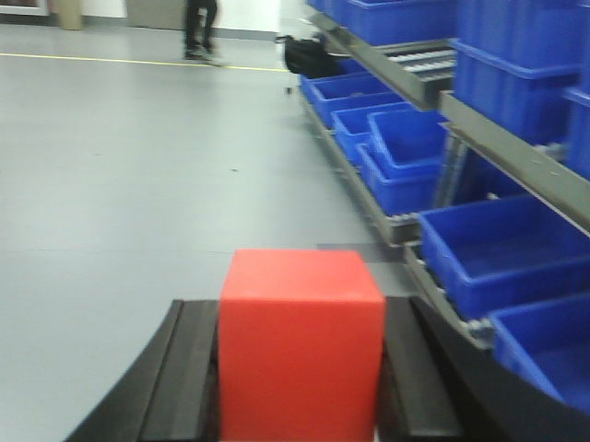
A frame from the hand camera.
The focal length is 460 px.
Q: Estimate the distance that separates the shelf at (516, 148) and the red block at (301, 354). Report lengths in m.
A: 0.97
Q: Estimate the camera's range to the red block at (301, 354). Report lengths in m.
A: 0.10
Q: Which has the lower depth value, the shelf at (516, 148) or the surface at (196, 76)?
A: shelf at (516, 148)
Q: Which of the surface at (62, 154) and the surface at (90, 350) is at the greater distance from the camera?
A: surface at (62, 154)
Q: How much is the distance from the surface at (186, 366) to the surface at (90, 350), in m?
A: 1.42
Q: In this picture, how far from the camera is the surface at (181, 310), in m?
A: 0.11
Q: Depth reading at the surface at (337, 170), in m?
A: 2.43
Q: Between the surface at (196, 76) and the surface at (321, 194), what's the distance, in m?
A: 2.05
